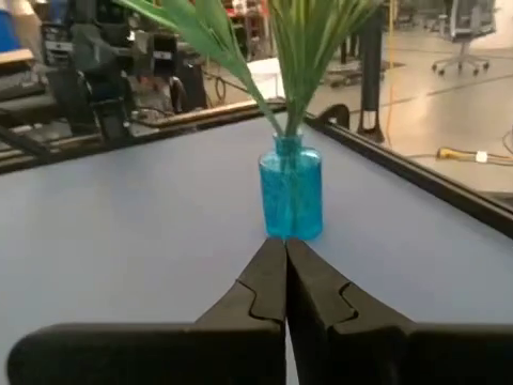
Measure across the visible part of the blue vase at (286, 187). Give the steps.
True size: about 6.1 cm
Opposite edges: (262, 188), (321, 186)
Apparent size = sqrt((321 - 262)^2 + (188 - 186)^2) = 59 px
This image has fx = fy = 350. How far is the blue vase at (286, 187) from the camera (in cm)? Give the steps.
Depth = focal length * true size / apparent size = 350 * 6.1 / 59 = 36.2 cm
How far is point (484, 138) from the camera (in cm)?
289.2
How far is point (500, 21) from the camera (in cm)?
439.1
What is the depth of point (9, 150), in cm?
70.3
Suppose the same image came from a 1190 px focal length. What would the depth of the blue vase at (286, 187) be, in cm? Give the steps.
Depth = focal length * true size / apparent size = 1190 * 6.1 / 59 = 123.0 cm
